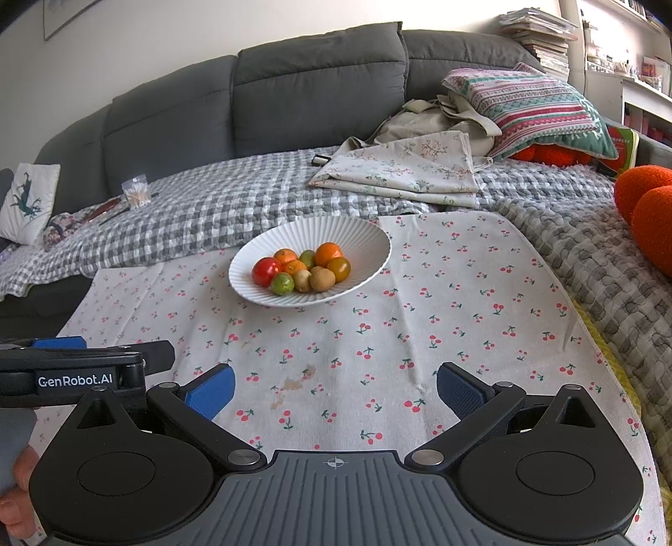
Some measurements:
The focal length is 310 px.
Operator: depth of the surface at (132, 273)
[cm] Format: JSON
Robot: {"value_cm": 52.9}
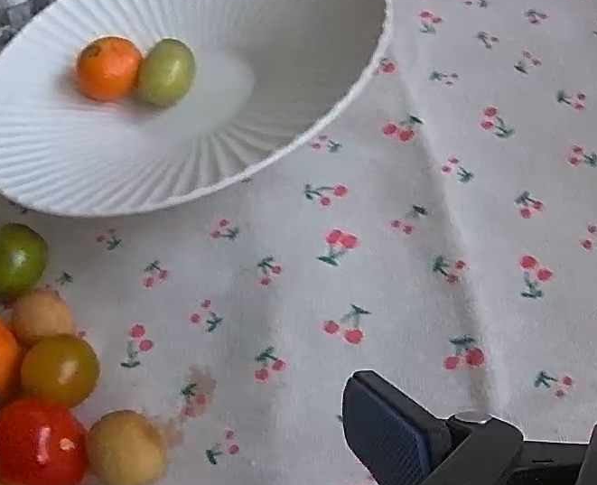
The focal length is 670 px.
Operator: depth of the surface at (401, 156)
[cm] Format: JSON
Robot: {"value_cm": 28.8}
